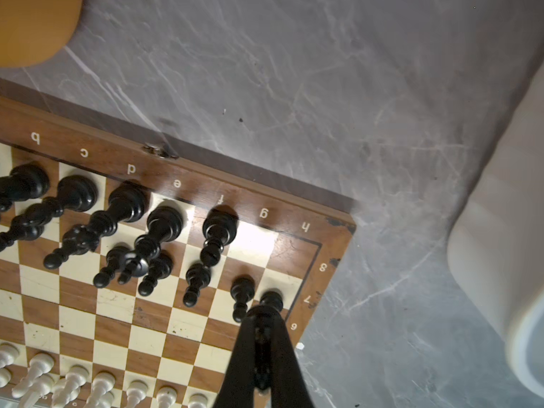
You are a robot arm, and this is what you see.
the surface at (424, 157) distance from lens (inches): 5.6
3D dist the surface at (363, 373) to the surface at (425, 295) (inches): 3.5
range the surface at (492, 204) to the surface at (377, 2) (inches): 4.4
